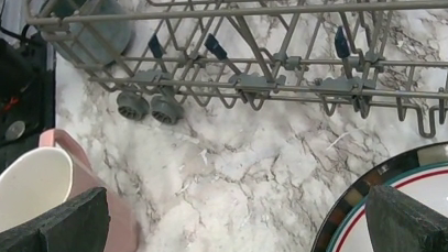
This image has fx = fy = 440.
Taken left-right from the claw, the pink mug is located 16.3 cm to the left.
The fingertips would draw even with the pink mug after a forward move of 12.8 cm.
